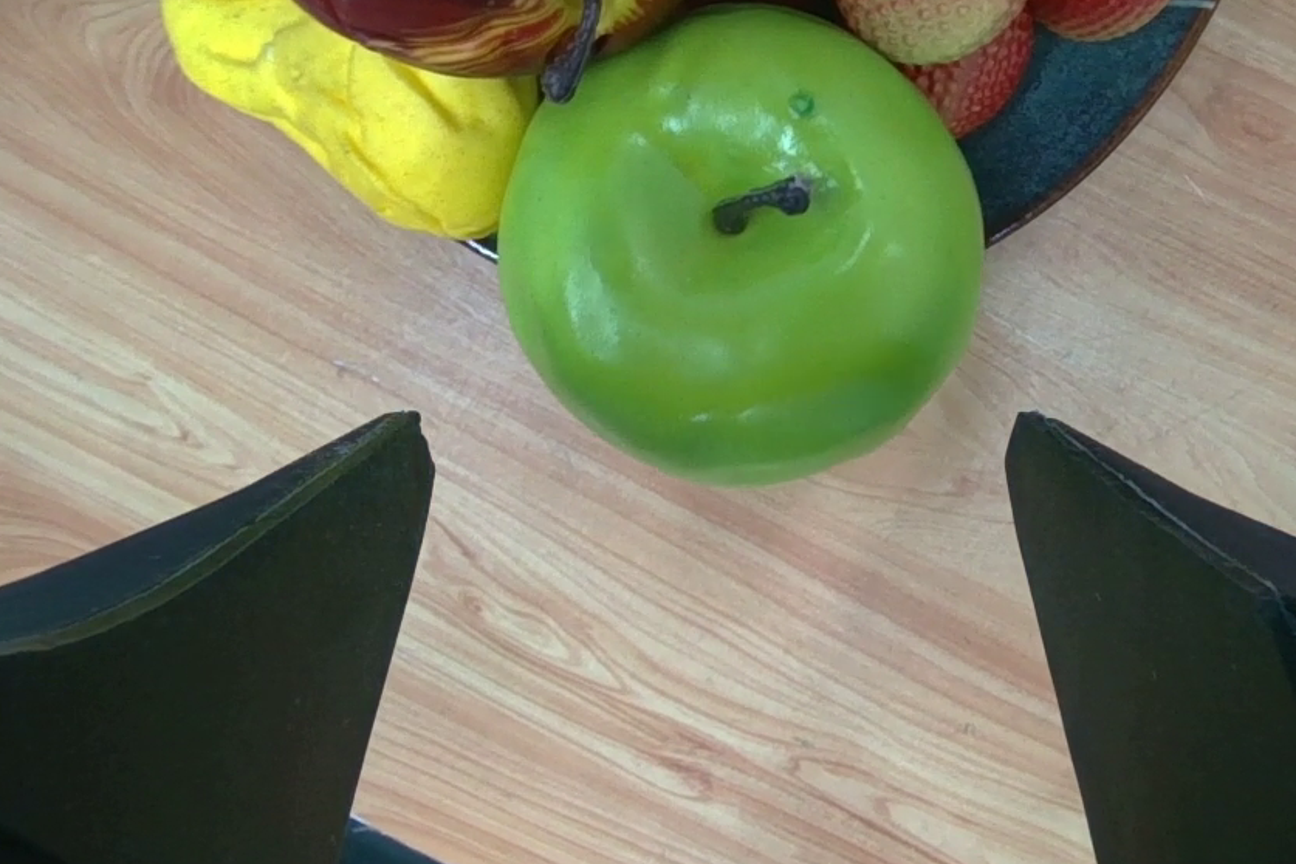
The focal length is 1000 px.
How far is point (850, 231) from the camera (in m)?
0.14
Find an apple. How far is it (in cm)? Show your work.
Location: (742, 239)
Edges: (531, 364), (953, 139)
Apparent span = √((953 - 531)² + (364 - 139)²) = 478 px
True span ≈ 7.3 cm
Depth = focal length × true span / apparent span = 1000 × 7.3 / 478 = 15.3 cm
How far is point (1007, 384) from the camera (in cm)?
23.5
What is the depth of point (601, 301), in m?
0.15
